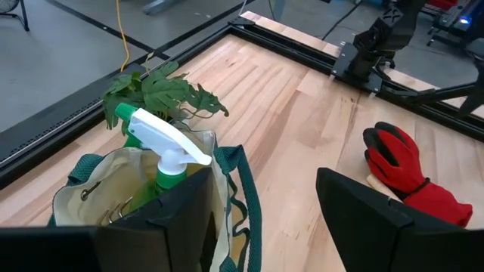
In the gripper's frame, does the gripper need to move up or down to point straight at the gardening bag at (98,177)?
down
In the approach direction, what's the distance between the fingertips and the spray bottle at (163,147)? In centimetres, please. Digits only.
9.3
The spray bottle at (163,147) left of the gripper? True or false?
True
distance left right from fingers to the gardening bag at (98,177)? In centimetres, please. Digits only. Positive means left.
13.3
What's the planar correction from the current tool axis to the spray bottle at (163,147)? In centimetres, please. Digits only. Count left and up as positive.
[7.8, -2.2]
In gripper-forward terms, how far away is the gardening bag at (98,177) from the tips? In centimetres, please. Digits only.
8.4
